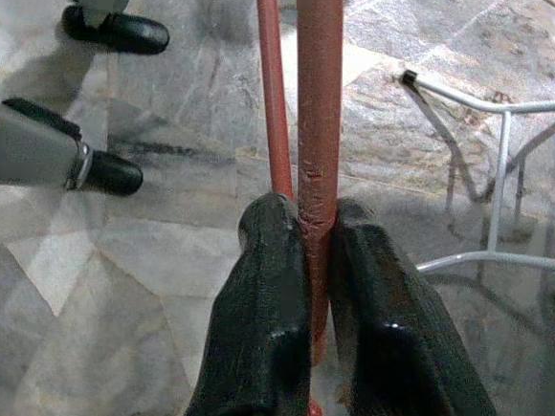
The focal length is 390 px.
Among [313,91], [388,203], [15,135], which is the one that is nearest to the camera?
[313,91]

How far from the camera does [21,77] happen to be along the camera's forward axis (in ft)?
2.373

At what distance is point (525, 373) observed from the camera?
1.038 m

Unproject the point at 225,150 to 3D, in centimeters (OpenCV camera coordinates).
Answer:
(-11.0, -12.1, 81.1)

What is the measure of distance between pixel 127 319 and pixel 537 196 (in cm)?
107.6

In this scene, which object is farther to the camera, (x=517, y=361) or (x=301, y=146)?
(x=517, y=361)

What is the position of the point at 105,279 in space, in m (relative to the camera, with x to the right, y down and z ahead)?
(-0.344, 0.144, 0.775)

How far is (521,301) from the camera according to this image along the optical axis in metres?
1.030

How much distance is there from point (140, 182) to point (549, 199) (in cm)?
106.2

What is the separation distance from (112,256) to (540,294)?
3.582 ft

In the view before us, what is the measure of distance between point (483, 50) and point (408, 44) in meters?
0.226

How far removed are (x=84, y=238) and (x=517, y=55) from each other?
114.8cm

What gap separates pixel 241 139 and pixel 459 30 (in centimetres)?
63.5

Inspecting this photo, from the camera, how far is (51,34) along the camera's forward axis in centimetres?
73.2

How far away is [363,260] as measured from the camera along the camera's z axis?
2.70 inches

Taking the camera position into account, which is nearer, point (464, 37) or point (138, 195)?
point (138, 195)

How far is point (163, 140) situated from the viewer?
30.74 inches

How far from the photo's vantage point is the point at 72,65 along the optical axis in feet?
2.427

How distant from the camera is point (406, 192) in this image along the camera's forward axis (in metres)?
0.933

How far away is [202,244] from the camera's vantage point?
80.9 cm

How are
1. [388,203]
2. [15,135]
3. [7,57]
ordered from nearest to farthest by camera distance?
[15,135] → [7,57] → [388,203]

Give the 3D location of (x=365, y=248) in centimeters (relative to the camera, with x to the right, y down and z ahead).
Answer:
(1.6, 0.7, 7.1)

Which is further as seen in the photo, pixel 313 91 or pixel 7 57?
pixel 7 57
